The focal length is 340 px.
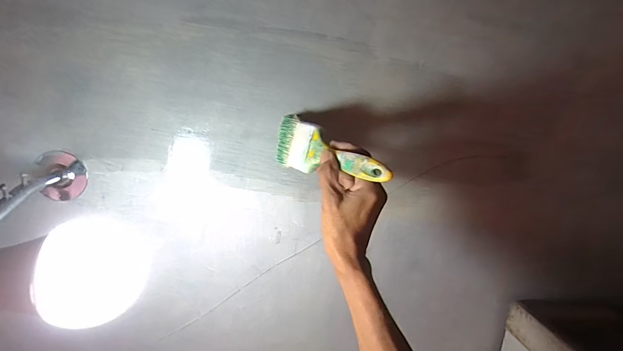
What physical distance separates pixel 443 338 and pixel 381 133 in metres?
0.413

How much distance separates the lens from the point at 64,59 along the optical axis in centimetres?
42.9

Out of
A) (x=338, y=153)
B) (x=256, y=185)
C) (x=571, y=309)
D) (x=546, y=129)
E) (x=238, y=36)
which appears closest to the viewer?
(x=338, y=153)

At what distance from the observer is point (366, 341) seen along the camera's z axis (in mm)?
339

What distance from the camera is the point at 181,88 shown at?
1.515ft

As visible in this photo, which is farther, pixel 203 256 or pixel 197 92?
pixel 203 256

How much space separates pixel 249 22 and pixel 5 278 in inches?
25.53

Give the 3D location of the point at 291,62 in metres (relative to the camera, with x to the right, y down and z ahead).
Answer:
(-0.027, -0.157, 0.480)

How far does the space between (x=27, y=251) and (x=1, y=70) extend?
376 mm

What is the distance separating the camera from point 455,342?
2.127ft

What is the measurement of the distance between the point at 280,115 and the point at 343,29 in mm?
148

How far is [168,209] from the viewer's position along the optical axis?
50.5 cm

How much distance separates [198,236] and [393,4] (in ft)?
1.435

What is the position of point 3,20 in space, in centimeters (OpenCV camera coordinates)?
(-36.3, -18.3, 40.6)

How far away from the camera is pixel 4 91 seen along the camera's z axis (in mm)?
427

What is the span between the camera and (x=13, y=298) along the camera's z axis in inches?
25.70

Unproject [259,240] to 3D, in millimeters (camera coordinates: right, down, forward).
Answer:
(-81, 101, 532)

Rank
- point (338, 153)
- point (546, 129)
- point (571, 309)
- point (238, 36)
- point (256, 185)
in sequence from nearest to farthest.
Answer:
point (338, 153)
point (238, 36)
point (256, 185)
point (546, 129)
point (571, 309)

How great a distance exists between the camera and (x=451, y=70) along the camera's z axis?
1.727 ft

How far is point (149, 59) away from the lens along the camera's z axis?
448 millimetres

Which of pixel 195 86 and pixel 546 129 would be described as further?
pixel 546 129

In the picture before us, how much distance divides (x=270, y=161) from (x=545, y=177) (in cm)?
46.7
